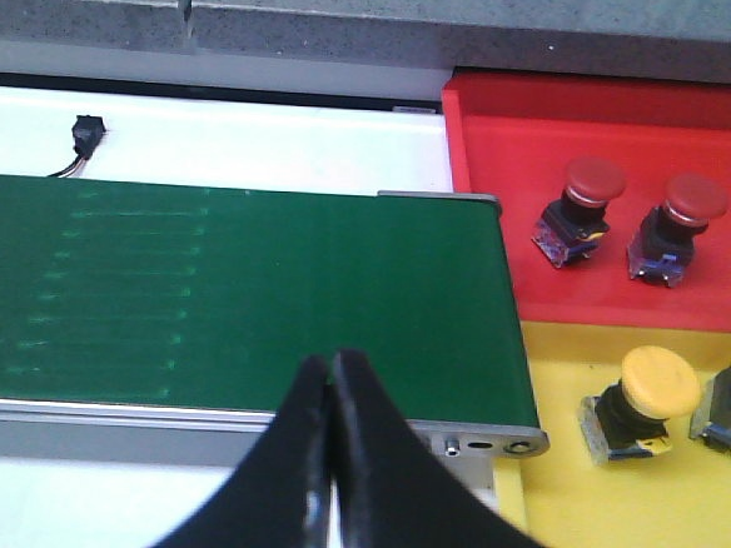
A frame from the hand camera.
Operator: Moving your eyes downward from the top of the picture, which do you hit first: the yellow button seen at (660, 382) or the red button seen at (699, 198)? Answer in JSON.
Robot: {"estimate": "the red button"}
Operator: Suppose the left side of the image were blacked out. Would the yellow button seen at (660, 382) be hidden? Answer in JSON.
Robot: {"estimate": "no"}
